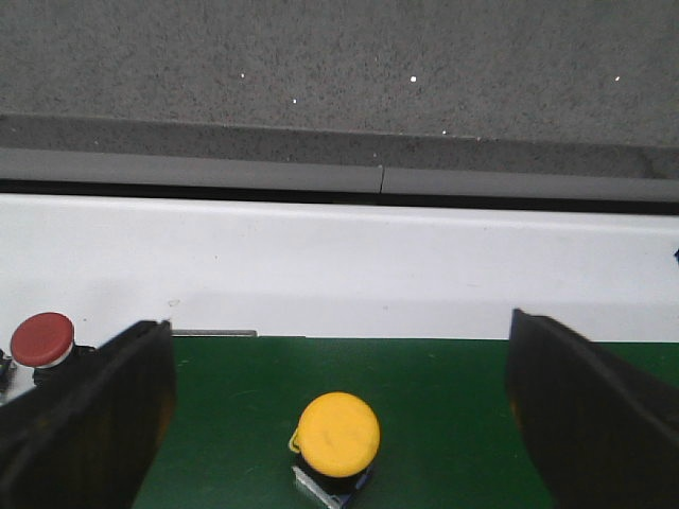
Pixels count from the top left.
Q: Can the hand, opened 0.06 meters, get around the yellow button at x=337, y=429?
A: yes
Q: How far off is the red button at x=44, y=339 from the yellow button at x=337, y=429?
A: 0.206 meters
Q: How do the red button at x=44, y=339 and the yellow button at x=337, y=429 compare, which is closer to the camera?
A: the yellow button
